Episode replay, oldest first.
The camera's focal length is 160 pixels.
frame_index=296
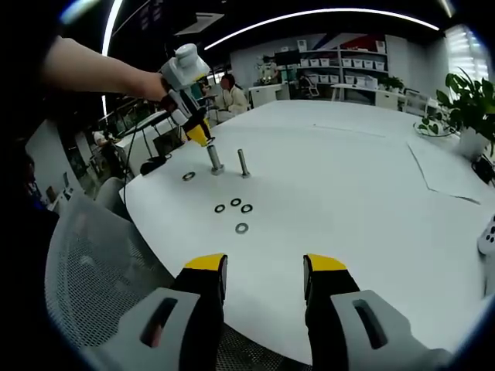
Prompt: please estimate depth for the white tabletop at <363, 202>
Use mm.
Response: 219 millimeters

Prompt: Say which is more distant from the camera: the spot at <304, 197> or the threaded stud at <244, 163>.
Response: the threaded stud at <244, 163>

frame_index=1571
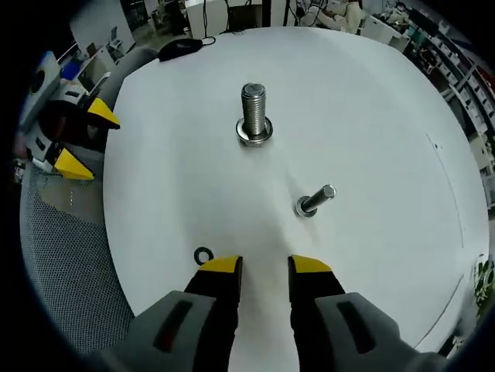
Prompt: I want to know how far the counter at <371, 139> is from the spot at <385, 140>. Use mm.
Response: 31 millimeters

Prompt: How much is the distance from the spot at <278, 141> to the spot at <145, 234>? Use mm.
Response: 178 millimeters

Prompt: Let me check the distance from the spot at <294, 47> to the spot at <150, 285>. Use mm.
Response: 460 millimeters

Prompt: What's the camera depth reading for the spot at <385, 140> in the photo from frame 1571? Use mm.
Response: 174 millimeters

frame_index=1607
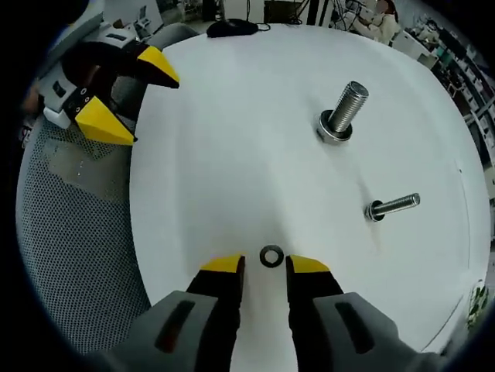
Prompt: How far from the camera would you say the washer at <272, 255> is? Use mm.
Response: 123 millimeters

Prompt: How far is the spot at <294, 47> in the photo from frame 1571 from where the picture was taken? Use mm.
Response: 246 millimeters

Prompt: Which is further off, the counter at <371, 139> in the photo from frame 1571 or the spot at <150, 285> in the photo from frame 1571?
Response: the counter at <371, 139> in the photo from frame 1571

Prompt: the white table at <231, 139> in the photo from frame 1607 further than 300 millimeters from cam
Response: no

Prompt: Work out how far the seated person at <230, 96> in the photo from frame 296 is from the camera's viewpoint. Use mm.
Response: 2169 millimeters

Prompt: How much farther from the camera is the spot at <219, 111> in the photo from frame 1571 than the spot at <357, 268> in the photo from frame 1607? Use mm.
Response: 70 millimeters

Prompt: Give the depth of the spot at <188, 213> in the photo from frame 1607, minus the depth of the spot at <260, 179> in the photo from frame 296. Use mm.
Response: -185 millimeters

